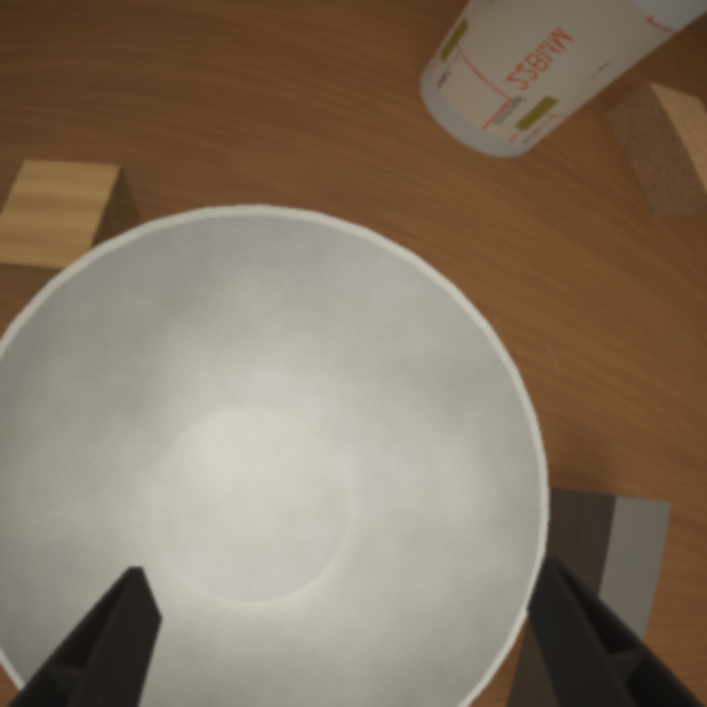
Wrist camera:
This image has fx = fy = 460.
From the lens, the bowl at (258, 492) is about 0.154 m away.
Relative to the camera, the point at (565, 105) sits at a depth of 0.170 m.
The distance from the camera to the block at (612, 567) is 0.145 m.
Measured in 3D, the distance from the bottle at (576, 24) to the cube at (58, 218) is 0.184 m.
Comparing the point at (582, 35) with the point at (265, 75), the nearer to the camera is the point at (582, 35).
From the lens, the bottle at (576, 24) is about 0.125 m away.
